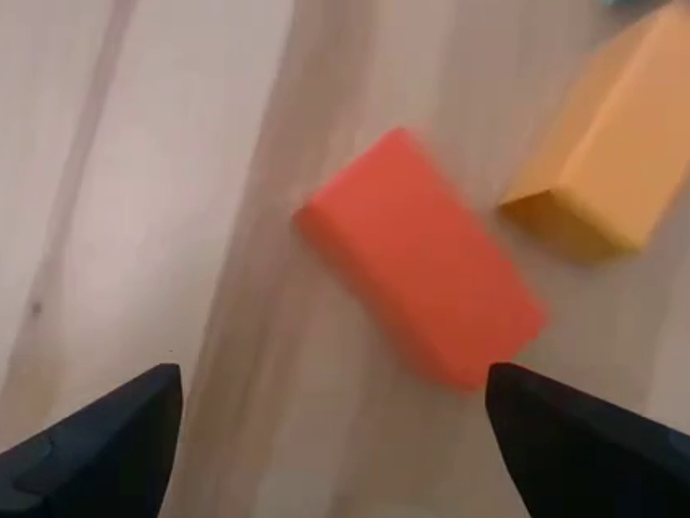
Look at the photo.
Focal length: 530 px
To center the orange block at (386, 222) on the tool axis, the gripper moves two centimetres right and three centimetres up.
From where the picture was taken, the orange block at (386, 222) is about thirteen centimetres away.
